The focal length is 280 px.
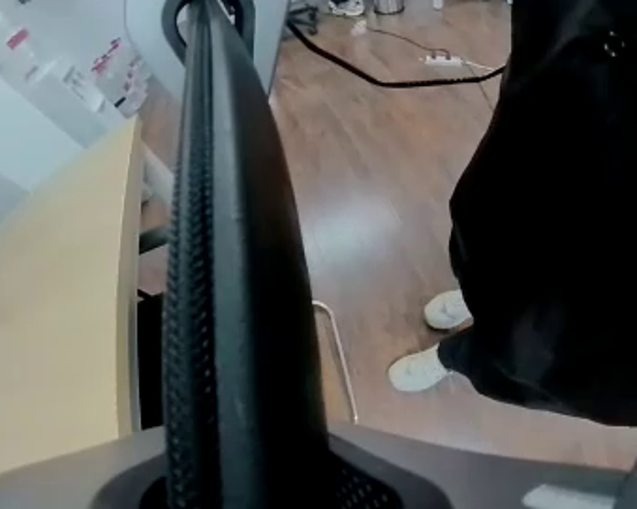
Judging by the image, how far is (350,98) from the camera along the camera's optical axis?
1.52m

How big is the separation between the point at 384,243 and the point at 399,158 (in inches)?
17.29

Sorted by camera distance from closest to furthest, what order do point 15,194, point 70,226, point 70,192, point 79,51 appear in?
1. point 70,226
2. point 70,192
3. point 15,194
4. point 79,51

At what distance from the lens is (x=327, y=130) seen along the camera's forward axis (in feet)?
4.74

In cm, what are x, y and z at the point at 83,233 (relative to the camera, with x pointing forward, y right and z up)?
(39.7, -41.5, 4.3)

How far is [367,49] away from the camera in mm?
1720

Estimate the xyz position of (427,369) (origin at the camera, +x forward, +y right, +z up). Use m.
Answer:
(0.874, 0.363, -0.365)

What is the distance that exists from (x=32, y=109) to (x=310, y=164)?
151.9 cm

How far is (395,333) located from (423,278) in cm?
22.8

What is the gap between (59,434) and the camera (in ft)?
0.81

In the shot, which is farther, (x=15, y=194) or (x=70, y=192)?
(x=15, y=194)

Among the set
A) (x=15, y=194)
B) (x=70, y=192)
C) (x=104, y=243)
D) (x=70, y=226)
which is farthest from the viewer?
(x=15, y=194)

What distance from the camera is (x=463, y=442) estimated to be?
792 millimetres

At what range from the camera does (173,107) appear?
1971 millimetres

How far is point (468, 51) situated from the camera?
5.037ft

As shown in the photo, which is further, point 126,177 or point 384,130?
point 384,130

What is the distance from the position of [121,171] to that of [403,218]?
100.9 centimetres

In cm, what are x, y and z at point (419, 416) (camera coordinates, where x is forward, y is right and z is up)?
(85.5, 35.3, -52.6)

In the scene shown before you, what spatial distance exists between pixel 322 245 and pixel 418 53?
1.46m

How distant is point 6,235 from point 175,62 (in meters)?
0.86

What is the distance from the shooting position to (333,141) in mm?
1402

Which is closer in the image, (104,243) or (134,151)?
(104,243)

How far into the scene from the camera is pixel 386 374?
93.3 centimetres
